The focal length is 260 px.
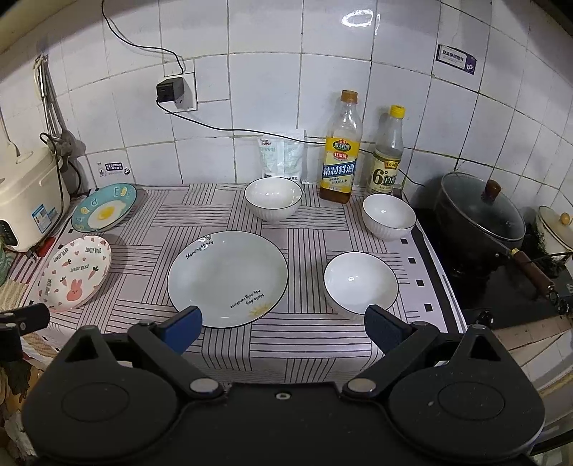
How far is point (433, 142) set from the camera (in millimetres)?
575

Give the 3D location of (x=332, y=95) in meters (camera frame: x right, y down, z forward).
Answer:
(0.110, -0.329, 0.514)

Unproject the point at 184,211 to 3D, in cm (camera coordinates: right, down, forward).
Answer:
(-22.8, -7.9, 58.9)

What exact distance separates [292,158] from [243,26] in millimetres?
322

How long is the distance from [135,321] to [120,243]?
0.692 ft

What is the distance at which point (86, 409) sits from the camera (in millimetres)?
38

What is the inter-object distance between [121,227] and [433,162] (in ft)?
2.691

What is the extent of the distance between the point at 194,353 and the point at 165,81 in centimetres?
52.2

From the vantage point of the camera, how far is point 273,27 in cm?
40.3

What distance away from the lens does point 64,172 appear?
58.3 centimetres

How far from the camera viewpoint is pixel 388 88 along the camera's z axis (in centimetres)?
48.9

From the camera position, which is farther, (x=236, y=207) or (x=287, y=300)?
(x=236, y=207)

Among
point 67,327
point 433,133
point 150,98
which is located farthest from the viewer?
point 433,133

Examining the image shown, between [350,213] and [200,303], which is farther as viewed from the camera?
[350,213]

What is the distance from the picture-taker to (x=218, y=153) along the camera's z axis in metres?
0.619

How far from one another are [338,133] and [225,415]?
55.3 centimetres

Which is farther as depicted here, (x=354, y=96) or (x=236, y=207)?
(x=236, y=207)

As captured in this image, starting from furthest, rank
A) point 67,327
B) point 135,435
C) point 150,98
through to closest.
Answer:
point 150,98 → point 67,327 → point 135,435

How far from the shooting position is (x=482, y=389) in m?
0.044

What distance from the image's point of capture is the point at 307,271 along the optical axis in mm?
476

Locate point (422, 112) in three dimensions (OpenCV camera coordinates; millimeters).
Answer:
(337, -320, 522)

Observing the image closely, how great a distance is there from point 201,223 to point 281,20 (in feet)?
1.543

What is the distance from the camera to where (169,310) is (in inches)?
16.11
